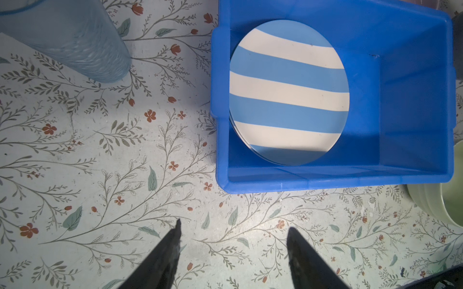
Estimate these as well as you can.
Current distance from fingertips to the blue tumbler at (75, 42)?
A) 0.292 meters B) 0.197 meters
B
